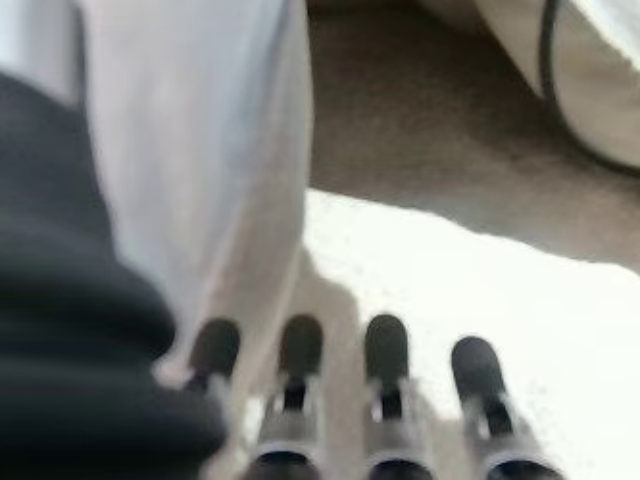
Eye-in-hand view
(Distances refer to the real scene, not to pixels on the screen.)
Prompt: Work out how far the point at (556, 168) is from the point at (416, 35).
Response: 11.5 centimeters.

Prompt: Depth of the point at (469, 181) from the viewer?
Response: 33.3 centimeters.

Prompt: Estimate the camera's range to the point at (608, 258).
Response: 34.7 centimeters.

